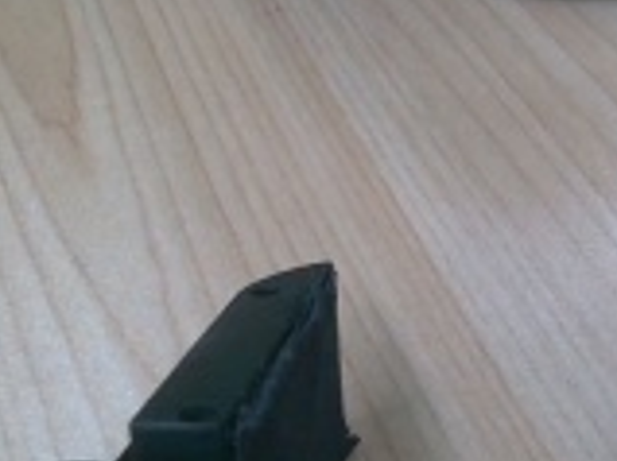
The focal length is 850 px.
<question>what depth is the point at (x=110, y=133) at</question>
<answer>That's 14.2 cm.</answer>
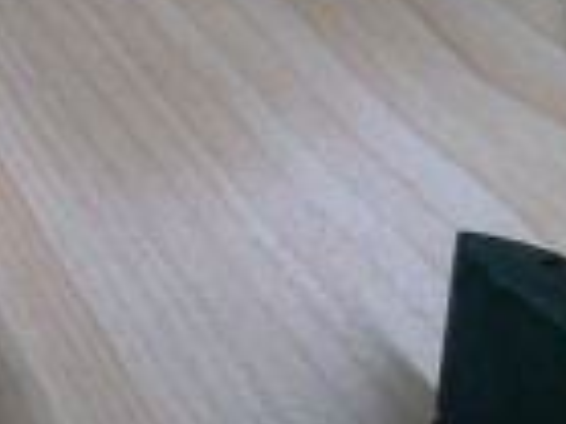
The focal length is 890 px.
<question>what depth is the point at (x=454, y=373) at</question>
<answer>That's 9.4 cm.</answer>
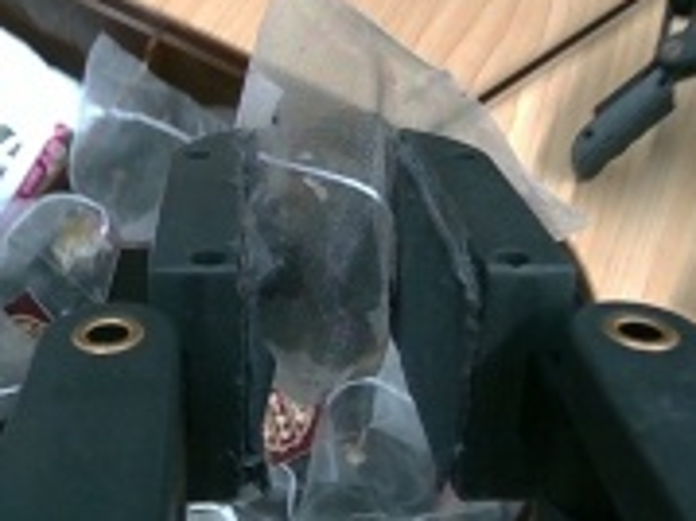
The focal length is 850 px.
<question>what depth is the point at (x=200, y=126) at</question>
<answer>That's 20.7 cm.</answer>
